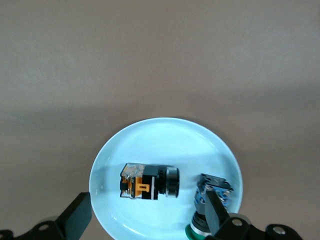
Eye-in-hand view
Query: Let's figure out how wide the orange switch at (148, 182) is.
A. 3.2 inches
B. 1.6 inches
Result: B
Query: Estimate the actual length of the orange switch at (148, 182).
A. 2.6 inches
B. 3.6 inches
C. 1.3 inches
D. 1.8 inches
Result: A
Query: what depth is the blue plate at (149, 145) at
A. 9.4 inches
B. 17.1 inches
C. 2.8 inches
D. 5.1 inches
Result: A
Query: Could you estimate how far the orange switch at (148, 182) is from the camera?
A. 8.3 inches
B. 12.8 inches
Result: A
